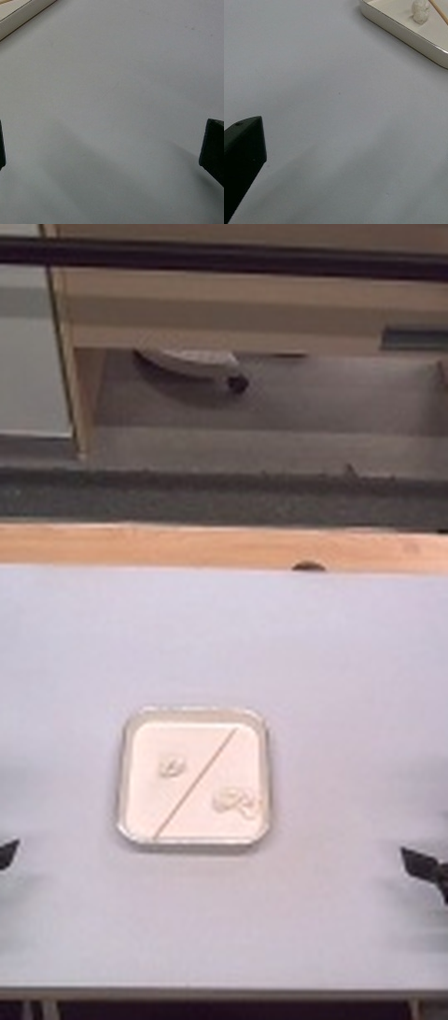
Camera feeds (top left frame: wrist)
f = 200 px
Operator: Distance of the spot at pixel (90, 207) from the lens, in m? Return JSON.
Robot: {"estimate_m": 0.099}
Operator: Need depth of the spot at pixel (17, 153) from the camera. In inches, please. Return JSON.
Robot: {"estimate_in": 4.6}
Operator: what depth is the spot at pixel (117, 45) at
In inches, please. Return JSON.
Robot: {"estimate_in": 6.6}
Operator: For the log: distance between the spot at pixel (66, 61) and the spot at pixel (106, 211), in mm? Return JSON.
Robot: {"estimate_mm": 114}
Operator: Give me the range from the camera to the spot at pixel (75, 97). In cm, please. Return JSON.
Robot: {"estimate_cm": 13.9}
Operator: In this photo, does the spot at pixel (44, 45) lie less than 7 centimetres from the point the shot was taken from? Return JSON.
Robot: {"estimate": false}
